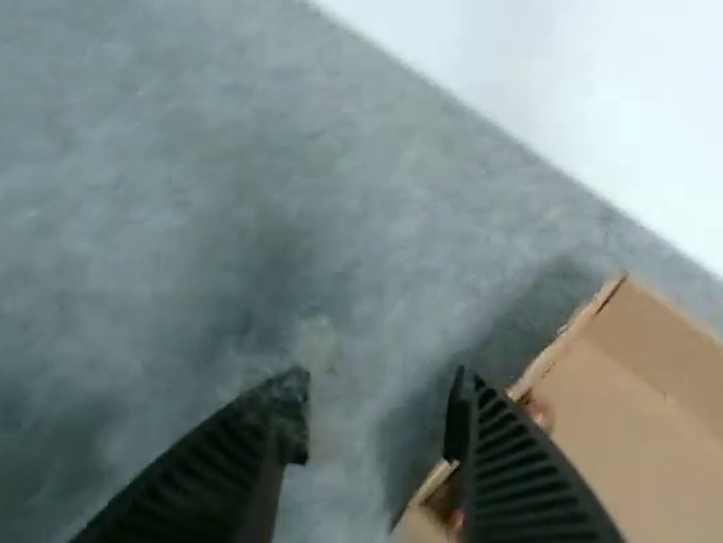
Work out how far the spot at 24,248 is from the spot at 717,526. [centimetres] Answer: 35.4 centimetres
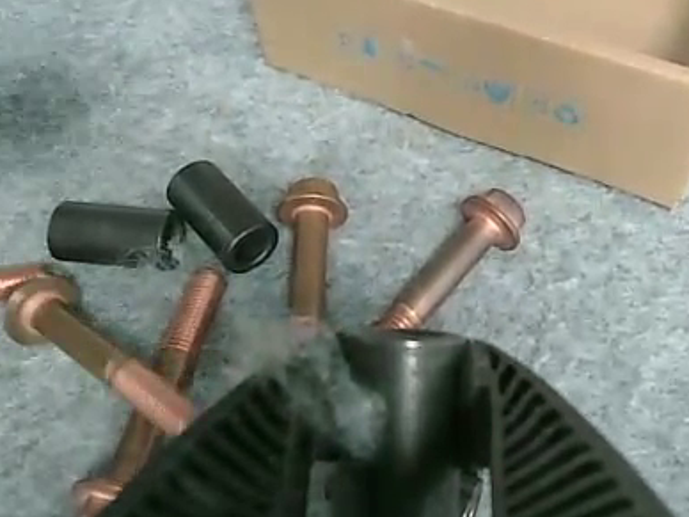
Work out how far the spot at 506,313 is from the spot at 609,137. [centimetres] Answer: 6.0 centimetres
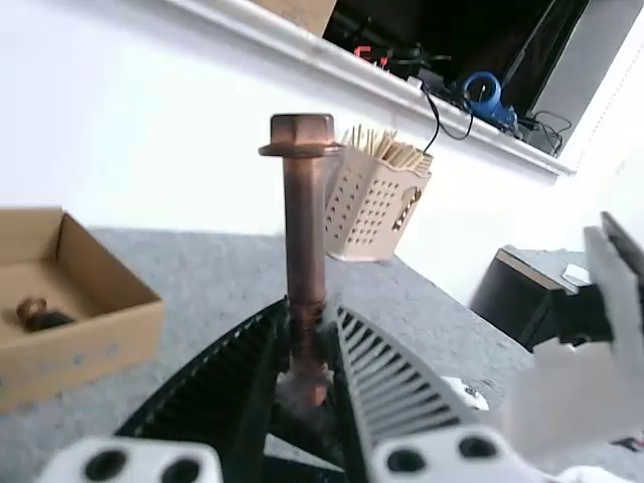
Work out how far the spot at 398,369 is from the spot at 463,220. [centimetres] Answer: 90.3 centimetres
